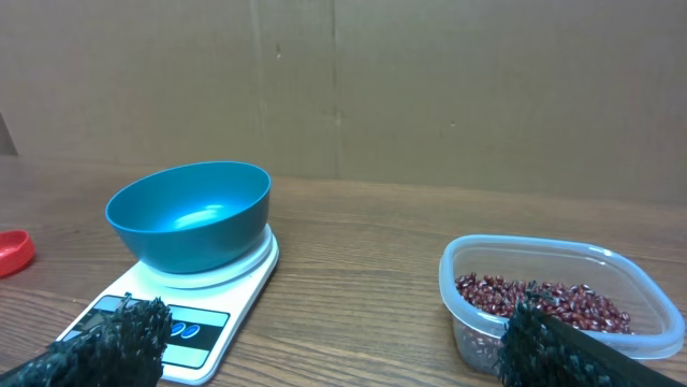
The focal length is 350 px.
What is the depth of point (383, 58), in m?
0.545
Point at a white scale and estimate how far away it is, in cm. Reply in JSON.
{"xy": [208, 297], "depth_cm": 33.9}
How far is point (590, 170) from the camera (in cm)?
53.8
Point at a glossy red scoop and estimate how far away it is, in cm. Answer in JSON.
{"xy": [17, 248], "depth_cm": 41.4}
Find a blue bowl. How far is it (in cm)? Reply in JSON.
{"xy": [187, 216], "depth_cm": 44.0}
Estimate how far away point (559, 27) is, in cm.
47.2
